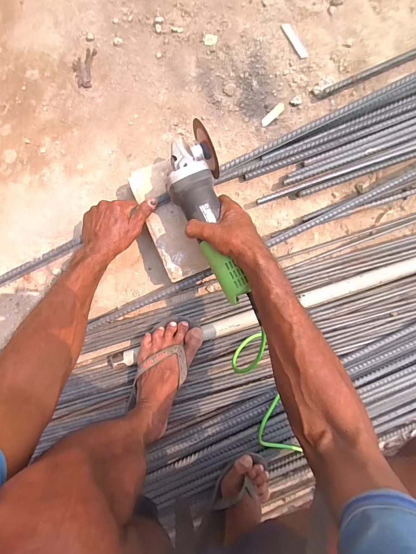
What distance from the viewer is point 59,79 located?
24.32 inches

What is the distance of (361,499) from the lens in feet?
0.810

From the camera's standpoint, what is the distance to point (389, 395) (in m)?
0.654

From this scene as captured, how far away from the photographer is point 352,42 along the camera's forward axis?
59.3 cm

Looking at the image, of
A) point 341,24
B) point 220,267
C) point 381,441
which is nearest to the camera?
point 220,267

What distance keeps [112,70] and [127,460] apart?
2.230ft

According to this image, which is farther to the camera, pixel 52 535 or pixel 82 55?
pixel 82 55

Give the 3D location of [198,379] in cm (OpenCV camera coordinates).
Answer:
(-1.9, 21.3, 63.8)

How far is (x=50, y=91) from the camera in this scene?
24.39 inches

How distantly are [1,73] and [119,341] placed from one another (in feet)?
1.931

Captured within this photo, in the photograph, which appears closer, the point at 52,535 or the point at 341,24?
the point at 52,535

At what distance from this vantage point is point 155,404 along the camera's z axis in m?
0.527

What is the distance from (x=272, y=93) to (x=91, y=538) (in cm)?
70.5

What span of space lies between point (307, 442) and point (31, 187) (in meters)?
0.650

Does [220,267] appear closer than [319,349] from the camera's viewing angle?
No

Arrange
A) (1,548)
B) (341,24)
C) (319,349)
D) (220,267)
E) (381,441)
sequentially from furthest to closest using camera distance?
1. (381,441)
2. (341,24)
3. (220,267)
4. (319,349)
5. (1,548)

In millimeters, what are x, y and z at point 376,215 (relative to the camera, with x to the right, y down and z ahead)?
(363, -133, 664)

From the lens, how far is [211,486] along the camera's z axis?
2.119 feet

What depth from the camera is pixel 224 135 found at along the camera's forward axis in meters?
0.631

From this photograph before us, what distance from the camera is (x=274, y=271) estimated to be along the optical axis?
1.279 feet

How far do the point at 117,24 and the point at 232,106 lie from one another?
27.3cm

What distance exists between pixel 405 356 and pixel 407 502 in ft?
1.463

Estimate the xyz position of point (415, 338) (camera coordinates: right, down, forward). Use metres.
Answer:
(0.419, 0.124, 0.623)
